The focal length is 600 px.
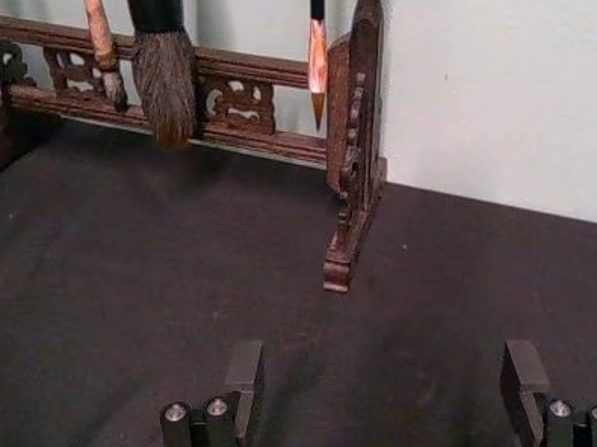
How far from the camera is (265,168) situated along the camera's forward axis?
0.407 metres

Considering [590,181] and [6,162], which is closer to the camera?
[590,181]

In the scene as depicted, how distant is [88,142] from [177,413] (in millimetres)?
328

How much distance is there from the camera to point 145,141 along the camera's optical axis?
43.7 centimetres

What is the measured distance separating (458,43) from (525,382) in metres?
0.213

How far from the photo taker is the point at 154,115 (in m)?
0.311

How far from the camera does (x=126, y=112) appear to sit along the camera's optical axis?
0.356m

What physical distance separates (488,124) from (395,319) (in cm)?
12.7

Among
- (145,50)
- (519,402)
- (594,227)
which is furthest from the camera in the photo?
(594,227)

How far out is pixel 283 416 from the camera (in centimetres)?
27.3

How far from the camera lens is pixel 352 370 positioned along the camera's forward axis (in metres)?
0.288

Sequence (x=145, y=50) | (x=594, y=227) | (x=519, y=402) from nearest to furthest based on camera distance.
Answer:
(x=519, y=402) < (x=145, y=50) < (x=594, y=227)

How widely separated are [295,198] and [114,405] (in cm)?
16.2

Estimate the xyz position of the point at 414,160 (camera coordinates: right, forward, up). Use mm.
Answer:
(74, 373, 40)

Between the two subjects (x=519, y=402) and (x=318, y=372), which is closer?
(x=519, y=402)

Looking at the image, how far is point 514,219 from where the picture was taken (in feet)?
1.182

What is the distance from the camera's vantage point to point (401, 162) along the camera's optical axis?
0.378 m

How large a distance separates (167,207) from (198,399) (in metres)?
0.141

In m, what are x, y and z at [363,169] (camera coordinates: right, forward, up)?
(0.035, 0.319, 0.029)

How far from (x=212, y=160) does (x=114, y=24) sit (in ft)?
0.363

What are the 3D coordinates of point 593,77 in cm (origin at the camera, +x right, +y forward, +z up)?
(15.7, 29.7, 7.7)

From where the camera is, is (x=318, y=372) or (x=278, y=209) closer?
(x=318, y=372)

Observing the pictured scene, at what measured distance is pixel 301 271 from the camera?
0.337 meters
